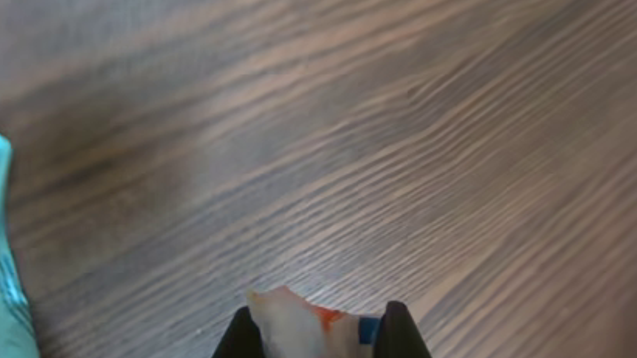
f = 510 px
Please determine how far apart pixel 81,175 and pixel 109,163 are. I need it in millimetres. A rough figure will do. Approximately 10 millimeters.
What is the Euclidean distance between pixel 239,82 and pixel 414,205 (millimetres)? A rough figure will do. About 97 millimeters apart.
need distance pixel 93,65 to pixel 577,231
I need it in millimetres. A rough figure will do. The distance is about 249 millimeters.
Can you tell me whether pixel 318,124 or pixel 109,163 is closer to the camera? Pixel 109,163 is closest.
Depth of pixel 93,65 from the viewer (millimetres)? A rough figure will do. Its depth is about 174 millimeters.
